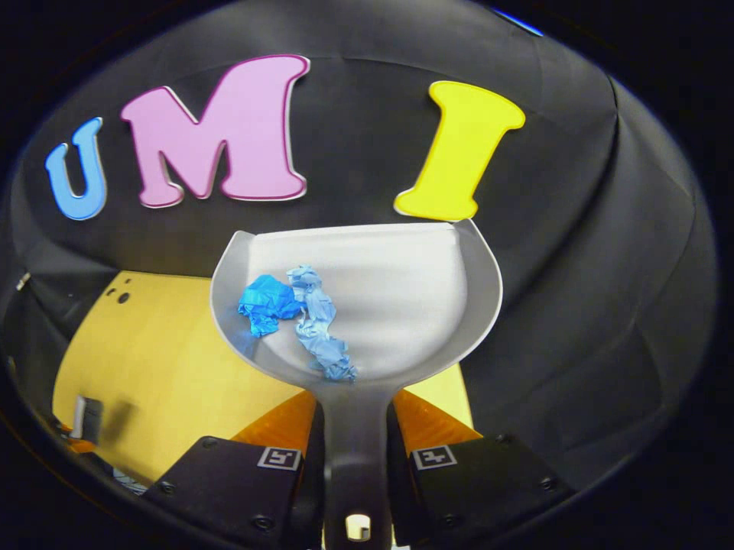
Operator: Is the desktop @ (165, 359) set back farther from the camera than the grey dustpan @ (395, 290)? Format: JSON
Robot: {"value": true}
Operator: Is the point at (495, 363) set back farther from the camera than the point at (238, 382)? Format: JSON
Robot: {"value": true}
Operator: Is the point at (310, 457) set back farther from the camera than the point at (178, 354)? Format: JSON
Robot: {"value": false}
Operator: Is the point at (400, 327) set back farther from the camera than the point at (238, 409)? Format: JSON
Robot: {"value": false}
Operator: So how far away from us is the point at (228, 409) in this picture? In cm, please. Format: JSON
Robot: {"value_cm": 29.8}
